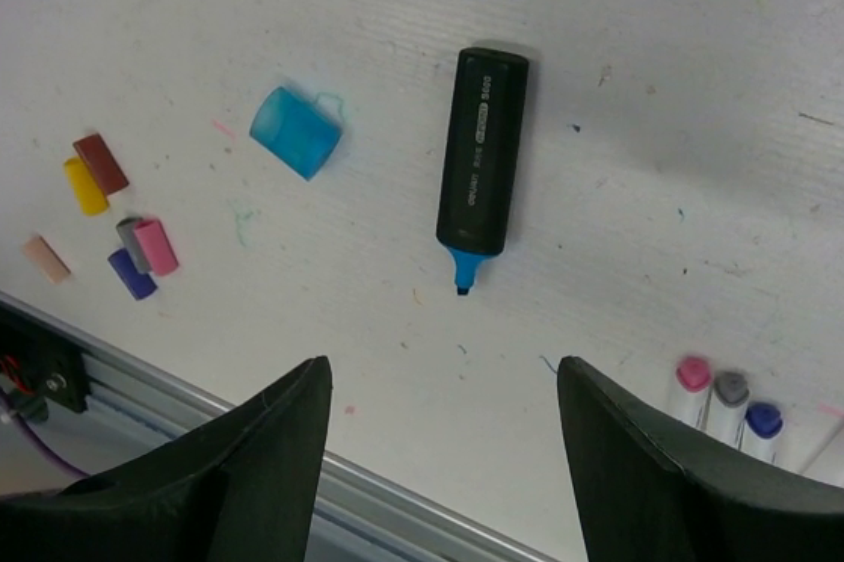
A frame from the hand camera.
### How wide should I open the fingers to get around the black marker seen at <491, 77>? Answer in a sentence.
The true width of the black marker seen at <491, 77> is 2.5cm.

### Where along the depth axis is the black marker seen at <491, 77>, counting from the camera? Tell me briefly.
The depth of the black marker seen at <491, 77> is 19.5cm.

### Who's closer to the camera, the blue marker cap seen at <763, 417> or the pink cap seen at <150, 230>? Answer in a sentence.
In the comparison between the blue marker cap seen at <763, 417> and the pink cap seen at <150, 230>, the closer to the camera is the blue marker cap.

